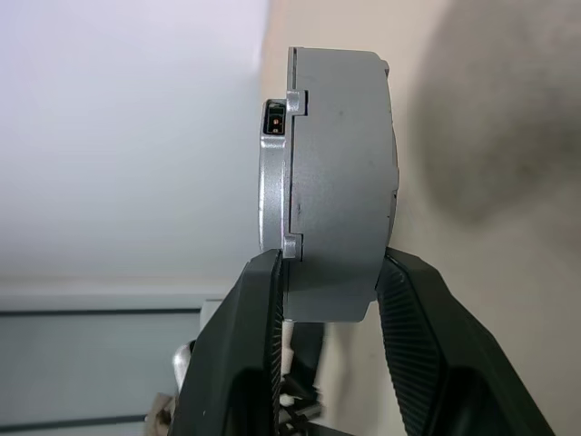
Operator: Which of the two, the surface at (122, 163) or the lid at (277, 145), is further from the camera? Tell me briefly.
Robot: The farther one is the surface at (122, 163).
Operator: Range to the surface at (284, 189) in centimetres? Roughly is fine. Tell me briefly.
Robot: Depth: 9 cm.
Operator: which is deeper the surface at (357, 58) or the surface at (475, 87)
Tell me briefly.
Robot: My answer is the surface at (475, 87).
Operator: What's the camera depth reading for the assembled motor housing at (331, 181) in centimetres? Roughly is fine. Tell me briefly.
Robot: Roughly 9 cm from the viewpoint.
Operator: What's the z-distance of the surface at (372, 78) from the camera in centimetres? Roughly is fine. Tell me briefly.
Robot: That's 10 cm.
